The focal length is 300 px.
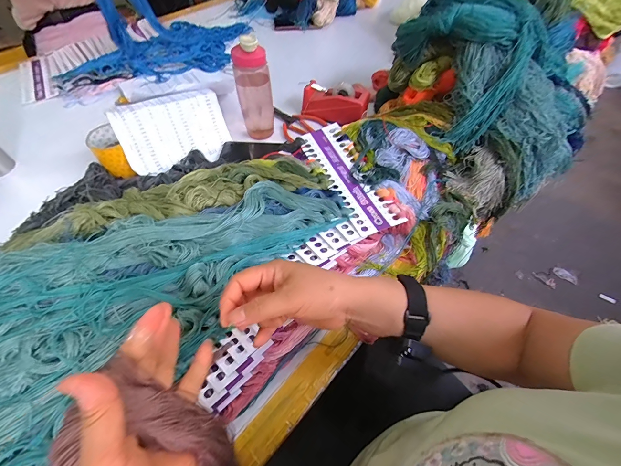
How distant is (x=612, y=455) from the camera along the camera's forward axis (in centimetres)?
17.1

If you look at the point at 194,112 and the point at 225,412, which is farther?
the point at 194,112

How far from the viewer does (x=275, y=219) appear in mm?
445

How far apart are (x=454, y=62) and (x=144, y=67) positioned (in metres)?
0.795

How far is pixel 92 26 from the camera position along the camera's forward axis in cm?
100.8

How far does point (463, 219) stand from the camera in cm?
52.7

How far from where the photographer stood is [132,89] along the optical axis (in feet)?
2.522

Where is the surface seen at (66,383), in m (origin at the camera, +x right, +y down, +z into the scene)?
(-0.144, 0.089, 0.175)

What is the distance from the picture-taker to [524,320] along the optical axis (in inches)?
12.34

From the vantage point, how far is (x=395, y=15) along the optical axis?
1072 mm

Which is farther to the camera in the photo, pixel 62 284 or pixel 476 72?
pixel 476 72

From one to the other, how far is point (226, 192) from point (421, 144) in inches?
14.01

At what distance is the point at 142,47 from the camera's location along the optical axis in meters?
0.861

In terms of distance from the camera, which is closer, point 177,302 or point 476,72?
point 177,302

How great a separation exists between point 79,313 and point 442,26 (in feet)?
2.285

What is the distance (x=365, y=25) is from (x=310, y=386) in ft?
4.061

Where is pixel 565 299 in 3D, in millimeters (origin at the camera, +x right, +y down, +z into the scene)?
(1023, 268, 1194)

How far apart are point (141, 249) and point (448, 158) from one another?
1.810 feet

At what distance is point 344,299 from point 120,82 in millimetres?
868

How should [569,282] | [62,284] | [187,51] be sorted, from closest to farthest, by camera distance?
[62,284] → [187,51] → [569,282]

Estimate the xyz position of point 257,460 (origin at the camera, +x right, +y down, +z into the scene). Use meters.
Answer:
(-0.060, 0.256, 0.336)

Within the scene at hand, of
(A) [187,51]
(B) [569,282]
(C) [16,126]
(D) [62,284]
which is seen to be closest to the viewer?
(D) [62,284]

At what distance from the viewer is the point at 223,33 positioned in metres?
0.951
